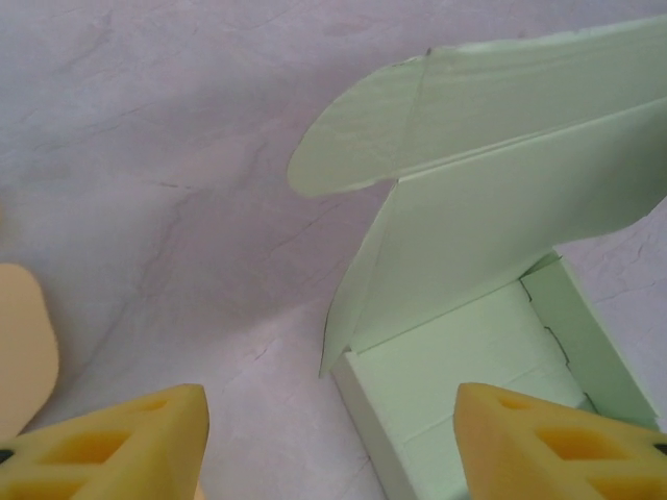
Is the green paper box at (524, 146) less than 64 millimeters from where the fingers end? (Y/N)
N
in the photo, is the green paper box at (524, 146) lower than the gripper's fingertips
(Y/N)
N
